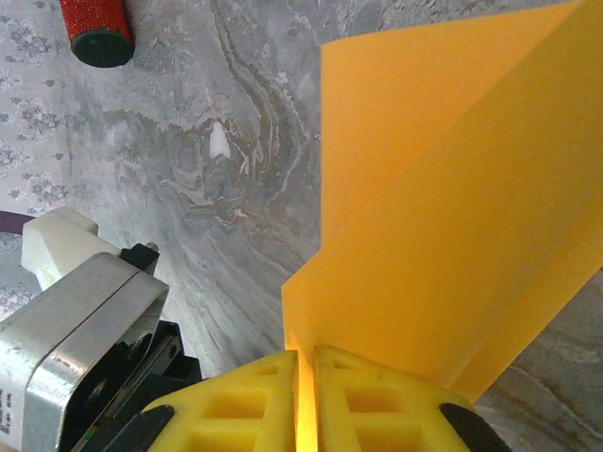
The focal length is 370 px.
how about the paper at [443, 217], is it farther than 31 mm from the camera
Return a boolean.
True
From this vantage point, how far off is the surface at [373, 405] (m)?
0.072
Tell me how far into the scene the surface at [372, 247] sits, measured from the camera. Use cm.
7.6
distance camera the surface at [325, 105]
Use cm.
11.4
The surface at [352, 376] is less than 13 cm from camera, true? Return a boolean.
True
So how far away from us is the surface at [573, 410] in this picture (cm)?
7.4
